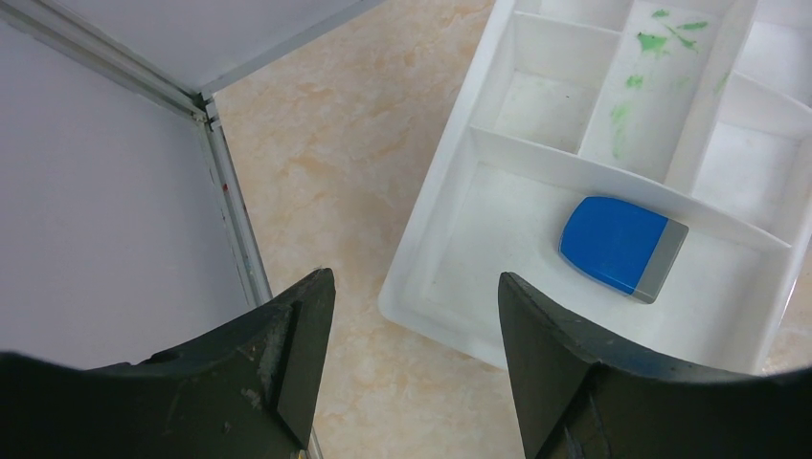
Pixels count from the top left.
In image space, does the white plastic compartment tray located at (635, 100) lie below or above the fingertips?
The white plastic compartment tray located at (635, 100) appears above the fingertips in the camera image.

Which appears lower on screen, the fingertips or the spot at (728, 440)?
In the 2D image, the spot at (728, 440) appears lower than the fingertips.

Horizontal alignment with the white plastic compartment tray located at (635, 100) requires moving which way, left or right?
Confirmed: right.

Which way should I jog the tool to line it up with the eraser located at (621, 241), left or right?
Right, I think.

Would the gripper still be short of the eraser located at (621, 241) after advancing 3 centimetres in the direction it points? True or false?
true

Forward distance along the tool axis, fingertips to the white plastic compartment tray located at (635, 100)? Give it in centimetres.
Around 12.6 centimetres to go.

